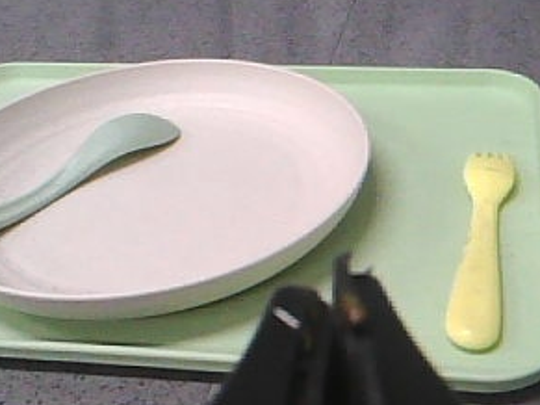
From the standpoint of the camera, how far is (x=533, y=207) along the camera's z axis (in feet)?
1.476

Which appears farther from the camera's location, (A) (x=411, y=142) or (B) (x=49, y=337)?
(A) (x=411, y=142)

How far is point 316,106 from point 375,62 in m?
0.117

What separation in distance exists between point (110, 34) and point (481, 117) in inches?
12.06

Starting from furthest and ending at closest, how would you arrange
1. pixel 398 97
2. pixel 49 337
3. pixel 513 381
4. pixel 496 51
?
pixel 496 51, pixel 398 97, pixel 49 337, pixel 513 381

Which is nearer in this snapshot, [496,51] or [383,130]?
[383,130]

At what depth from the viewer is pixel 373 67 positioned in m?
0.576

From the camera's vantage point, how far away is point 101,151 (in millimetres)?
505

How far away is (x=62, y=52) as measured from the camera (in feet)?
2.201

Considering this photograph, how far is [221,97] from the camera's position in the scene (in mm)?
551

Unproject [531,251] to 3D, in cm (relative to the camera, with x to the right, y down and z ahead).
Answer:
(12.0, 2.3, 42.1)

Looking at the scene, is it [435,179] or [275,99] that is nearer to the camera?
[435,179]

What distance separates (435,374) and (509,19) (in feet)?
1.980

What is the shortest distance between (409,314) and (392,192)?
0.309 feet

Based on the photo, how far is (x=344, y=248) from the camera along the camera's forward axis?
0.436 metres

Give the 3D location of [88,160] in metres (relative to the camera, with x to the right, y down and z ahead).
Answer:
(-0.098, -0.023, 0.502)

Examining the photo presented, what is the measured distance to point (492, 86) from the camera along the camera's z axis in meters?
0.555

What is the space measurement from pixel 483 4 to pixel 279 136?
25.1cm

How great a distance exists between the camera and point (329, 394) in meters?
0.098

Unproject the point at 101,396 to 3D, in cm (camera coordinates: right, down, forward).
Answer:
(-6.6, 7.5, 37.6)

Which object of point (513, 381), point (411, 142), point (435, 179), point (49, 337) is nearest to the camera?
point (513, 381)

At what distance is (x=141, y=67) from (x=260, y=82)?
0.075 meters

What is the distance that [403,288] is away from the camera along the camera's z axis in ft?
1.341
